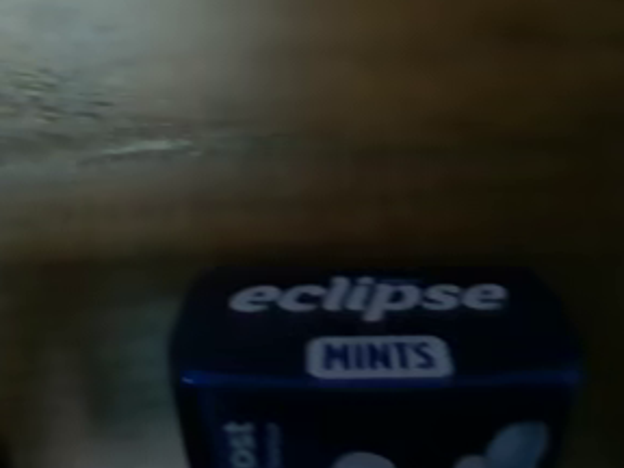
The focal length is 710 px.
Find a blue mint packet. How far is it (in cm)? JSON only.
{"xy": [375, 384], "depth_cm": 6.5}
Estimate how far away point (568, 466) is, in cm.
9.7
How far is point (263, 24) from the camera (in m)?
0.07
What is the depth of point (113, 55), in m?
0.07
